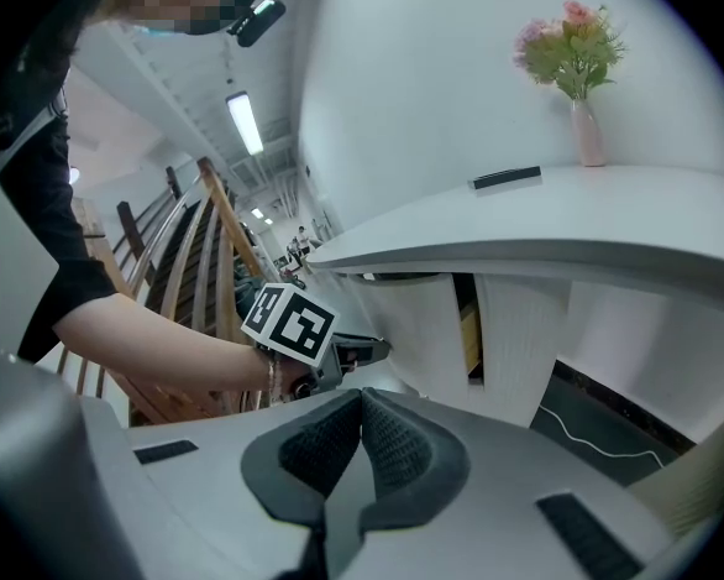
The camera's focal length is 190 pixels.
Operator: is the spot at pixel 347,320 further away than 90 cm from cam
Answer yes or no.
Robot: Yes
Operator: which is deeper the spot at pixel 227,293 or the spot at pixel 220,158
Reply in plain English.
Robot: In terms of distance to the camera, between the spot at pixel 227,293 and the spot at pixel 220,158 the larger belongs to the spot at pixel 220,158.
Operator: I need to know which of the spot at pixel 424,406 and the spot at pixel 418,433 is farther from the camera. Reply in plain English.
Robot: In terms of distance to the camera, between the spot at pixel 424,406 and the spot at pixel 418,433 the larger belongs to the spot at pixel 424,406.
